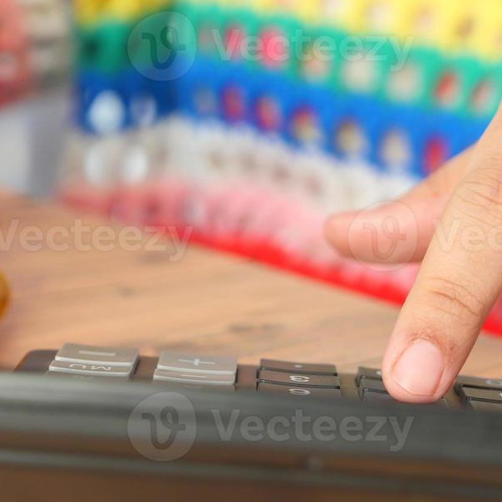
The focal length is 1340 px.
the calculator @ (301, 472)/the calculator button @ (98, 355) farther from lens = calculator button
the calculator button @ (98, 355) major axis length (m) = 0.02
